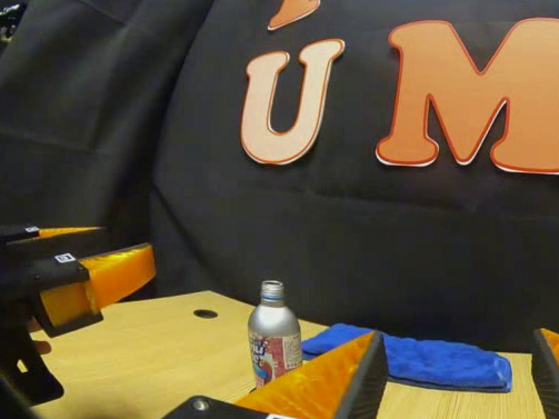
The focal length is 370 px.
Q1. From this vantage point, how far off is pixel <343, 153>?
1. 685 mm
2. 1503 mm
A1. 1.

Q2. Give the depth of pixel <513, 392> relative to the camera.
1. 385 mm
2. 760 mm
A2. 1.

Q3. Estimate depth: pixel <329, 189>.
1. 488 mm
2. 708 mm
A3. 2.

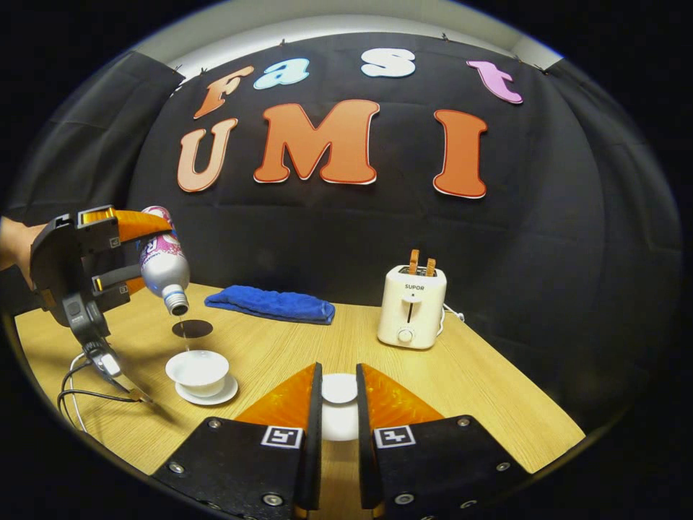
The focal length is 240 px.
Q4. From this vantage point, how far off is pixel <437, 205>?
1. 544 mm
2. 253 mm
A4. 1.

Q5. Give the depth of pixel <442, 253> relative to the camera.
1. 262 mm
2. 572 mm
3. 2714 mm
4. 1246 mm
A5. 2.

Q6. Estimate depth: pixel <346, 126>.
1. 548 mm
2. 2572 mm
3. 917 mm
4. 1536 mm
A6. 1.

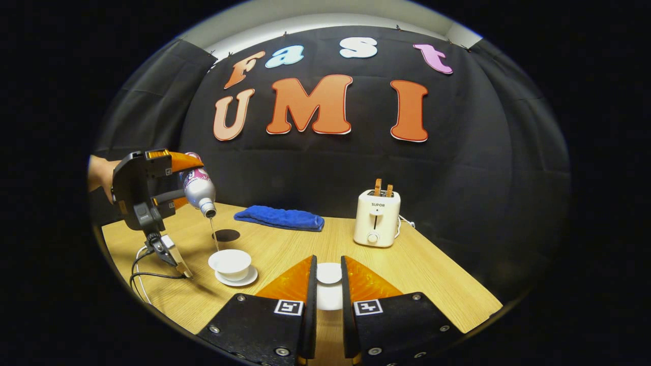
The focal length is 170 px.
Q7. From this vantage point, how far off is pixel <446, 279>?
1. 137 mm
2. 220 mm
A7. 2.

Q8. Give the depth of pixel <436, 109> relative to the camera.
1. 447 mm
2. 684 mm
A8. 1.

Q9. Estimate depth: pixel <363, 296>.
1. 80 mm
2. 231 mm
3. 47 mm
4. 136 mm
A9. 1.

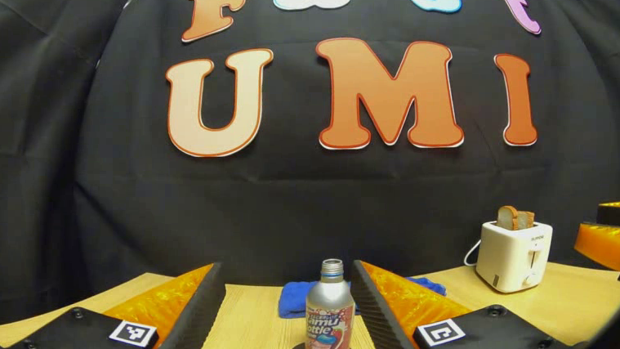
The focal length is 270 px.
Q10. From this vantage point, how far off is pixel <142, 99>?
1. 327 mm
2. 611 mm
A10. 2.

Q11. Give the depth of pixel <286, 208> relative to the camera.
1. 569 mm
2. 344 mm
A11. 1.

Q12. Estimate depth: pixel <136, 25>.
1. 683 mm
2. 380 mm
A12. 1.

